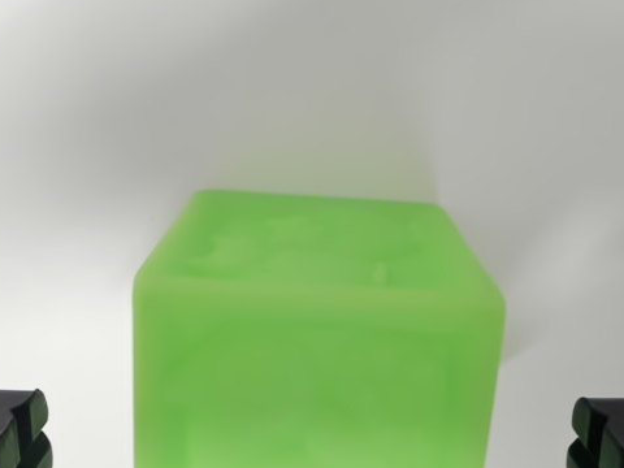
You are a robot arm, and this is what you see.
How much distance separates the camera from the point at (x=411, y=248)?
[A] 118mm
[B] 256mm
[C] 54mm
A

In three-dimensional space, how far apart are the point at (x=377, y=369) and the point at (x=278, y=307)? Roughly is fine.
18mm

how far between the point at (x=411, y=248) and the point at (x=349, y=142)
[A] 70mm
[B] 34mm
B

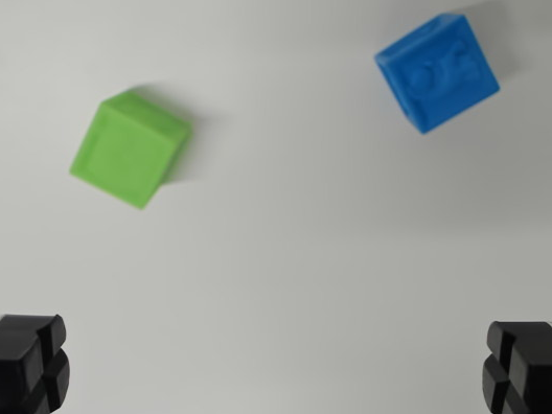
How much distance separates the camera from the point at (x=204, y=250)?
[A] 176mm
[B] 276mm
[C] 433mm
C

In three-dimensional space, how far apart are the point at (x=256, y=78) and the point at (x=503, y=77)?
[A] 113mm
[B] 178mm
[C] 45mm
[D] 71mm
B

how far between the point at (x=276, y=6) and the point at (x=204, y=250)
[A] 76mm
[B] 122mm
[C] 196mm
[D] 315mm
C

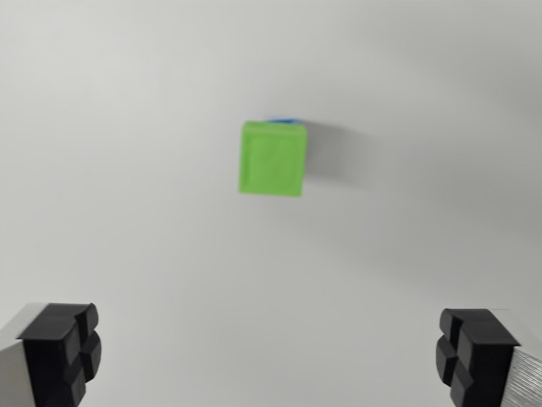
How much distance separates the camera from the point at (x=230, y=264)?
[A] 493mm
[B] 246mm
A

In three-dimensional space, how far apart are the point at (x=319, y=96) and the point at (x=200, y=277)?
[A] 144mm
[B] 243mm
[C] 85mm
B

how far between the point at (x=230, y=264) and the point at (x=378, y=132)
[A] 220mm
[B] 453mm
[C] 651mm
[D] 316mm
A

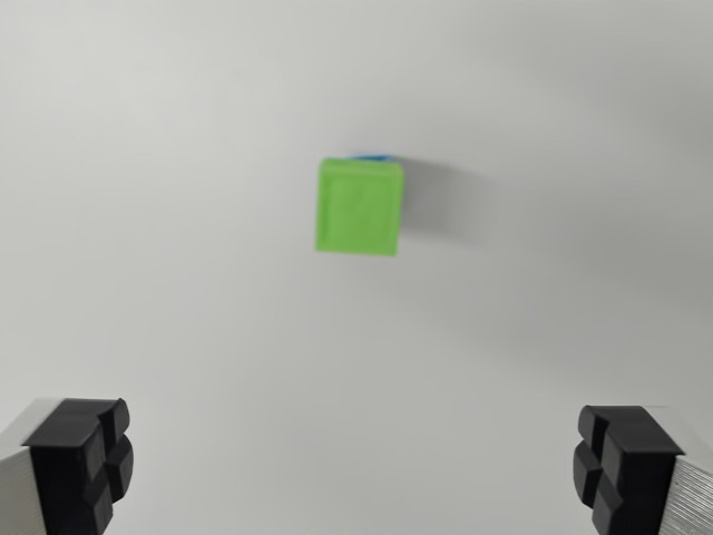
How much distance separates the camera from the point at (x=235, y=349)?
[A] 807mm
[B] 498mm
B

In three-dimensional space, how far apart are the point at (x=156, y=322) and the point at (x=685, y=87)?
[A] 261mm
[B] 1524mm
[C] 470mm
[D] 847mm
C

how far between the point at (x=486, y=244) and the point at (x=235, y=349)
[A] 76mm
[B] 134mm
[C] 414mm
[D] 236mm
D

